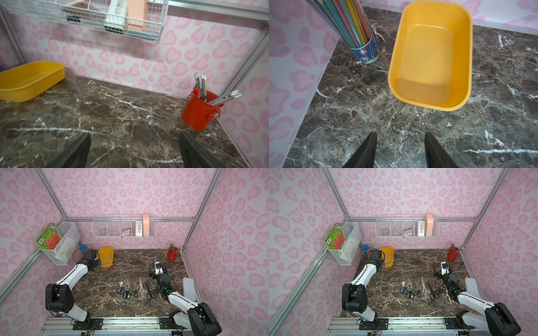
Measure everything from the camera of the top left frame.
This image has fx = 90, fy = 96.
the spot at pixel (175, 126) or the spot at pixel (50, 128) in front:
the spot at pixel (50, 128)
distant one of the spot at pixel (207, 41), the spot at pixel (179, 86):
the spot at pixel (179, 86)
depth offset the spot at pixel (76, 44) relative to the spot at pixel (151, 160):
259 millimetres
